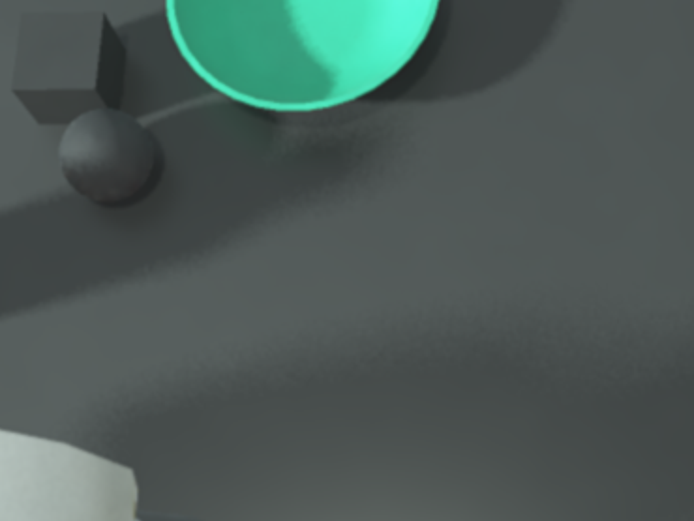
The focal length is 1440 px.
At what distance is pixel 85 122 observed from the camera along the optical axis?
2.091 feet

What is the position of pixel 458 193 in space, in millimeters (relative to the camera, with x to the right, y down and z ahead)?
(50, -30, 648)

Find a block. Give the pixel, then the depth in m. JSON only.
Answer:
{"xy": [68, 66], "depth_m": 0.649}

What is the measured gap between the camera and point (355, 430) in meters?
0.619

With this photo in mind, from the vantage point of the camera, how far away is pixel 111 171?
0.634m

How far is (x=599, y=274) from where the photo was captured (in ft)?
2.061

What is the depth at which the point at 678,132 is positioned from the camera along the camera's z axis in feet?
2.116

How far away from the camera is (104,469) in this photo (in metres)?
0.226

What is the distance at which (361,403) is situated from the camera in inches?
24.51

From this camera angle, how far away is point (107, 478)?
22.7 centimetres
